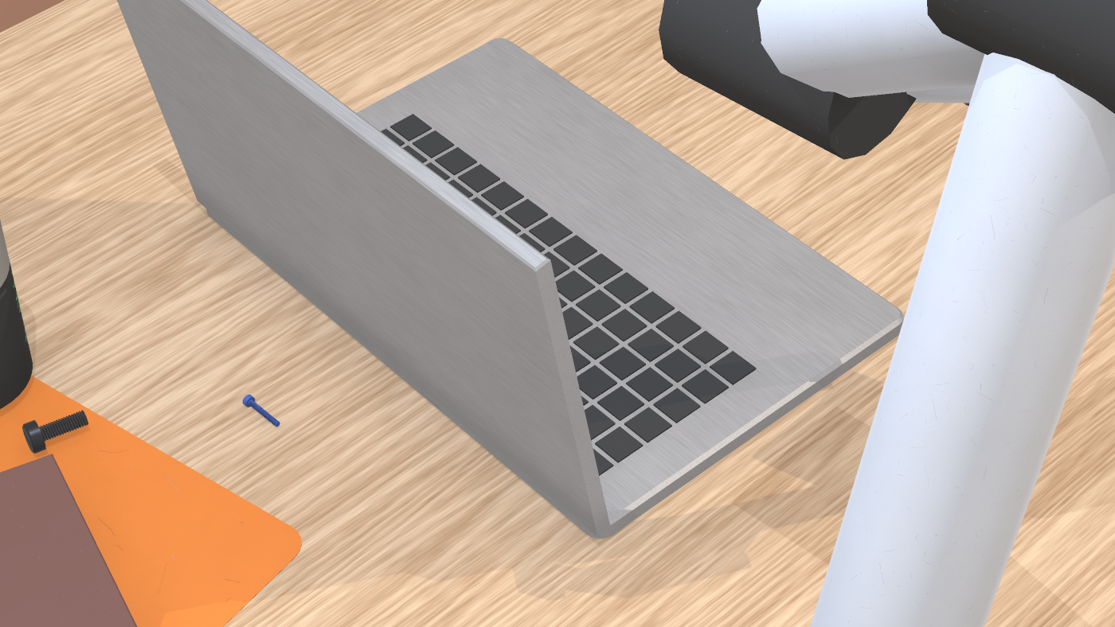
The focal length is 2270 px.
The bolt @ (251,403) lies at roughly 110.0 centimetres from the camera.
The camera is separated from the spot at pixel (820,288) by 114.7 centimetres.
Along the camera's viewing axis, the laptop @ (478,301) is 95.9 centimetres out.
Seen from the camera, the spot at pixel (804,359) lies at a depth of 111.0 centimetres.
